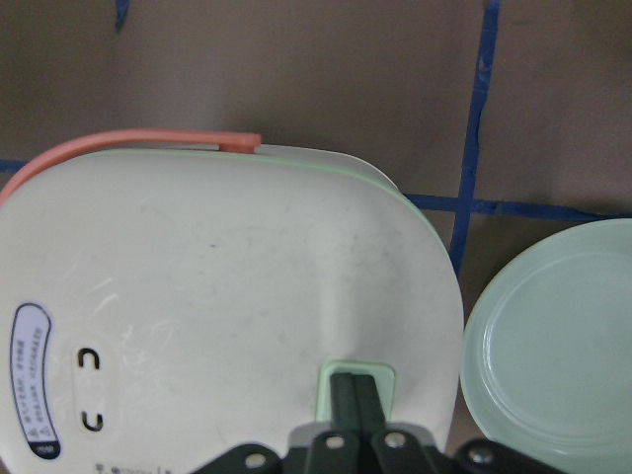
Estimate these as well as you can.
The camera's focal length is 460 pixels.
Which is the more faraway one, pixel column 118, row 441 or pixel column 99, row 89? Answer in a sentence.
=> The more distant is pixel column 99, row 89.
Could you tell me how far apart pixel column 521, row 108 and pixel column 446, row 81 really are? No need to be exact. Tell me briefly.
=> 5 centimeters
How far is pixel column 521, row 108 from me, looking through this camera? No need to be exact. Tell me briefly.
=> Looks like 30 centimeters.
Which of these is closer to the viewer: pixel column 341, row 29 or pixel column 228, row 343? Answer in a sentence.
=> Pixel column 228, row 343 is closest.
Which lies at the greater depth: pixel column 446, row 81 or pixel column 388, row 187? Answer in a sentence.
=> It's pixel column 446, row 81.
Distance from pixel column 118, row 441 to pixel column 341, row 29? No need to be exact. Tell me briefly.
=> Somewhere around 26 centimeters.
